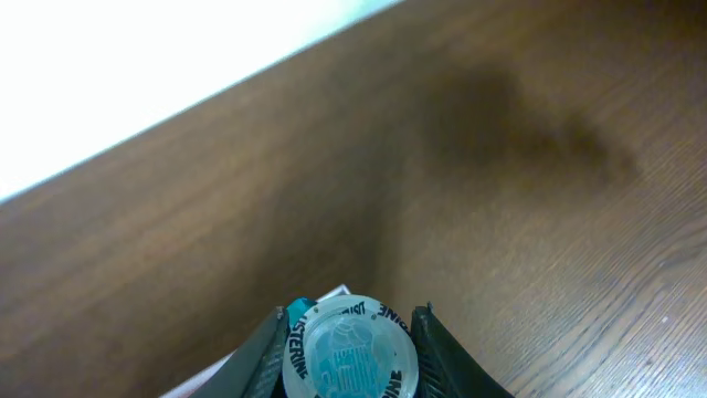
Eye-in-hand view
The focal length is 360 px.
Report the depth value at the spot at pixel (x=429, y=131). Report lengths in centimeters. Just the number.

37.0

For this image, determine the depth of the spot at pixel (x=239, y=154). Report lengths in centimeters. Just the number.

35.7

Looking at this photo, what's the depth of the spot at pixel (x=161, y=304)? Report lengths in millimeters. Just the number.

284

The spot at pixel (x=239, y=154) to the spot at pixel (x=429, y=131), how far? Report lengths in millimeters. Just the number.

194

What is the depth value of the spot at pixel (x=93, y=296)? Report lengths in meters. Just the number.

0.288

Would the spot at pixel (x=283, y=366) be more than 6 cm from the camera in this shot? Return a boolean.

True

